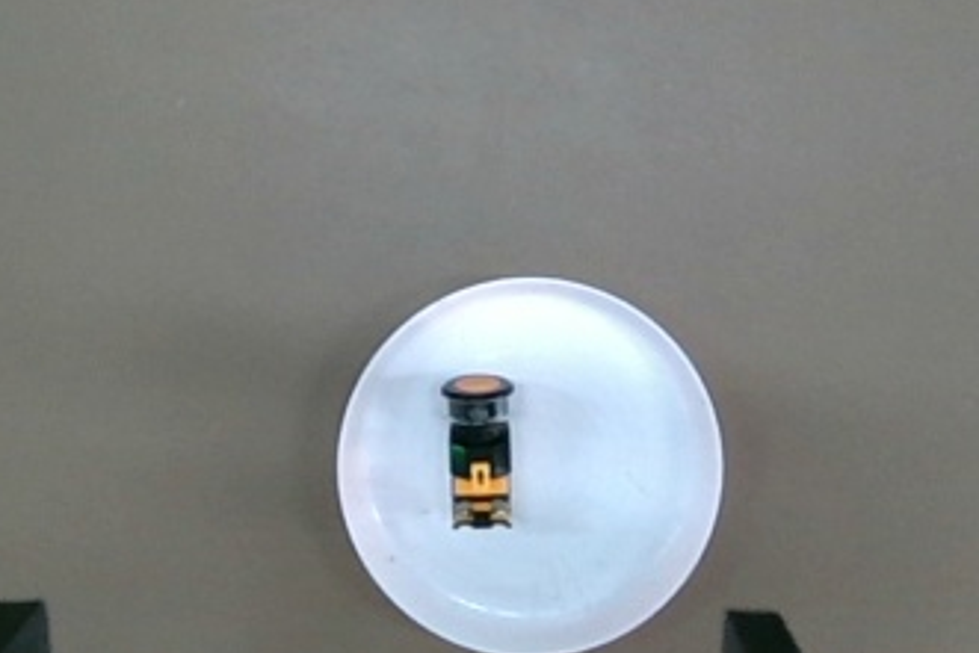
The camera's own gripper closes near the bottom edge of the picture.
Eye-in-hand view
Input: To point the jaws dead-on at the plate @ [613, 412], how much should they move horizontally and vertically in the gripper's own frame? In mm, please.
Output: right by 84 millimeters / down by 79 millimeters
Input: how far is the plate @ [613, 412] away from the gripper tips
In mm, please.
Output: 409 millimeters
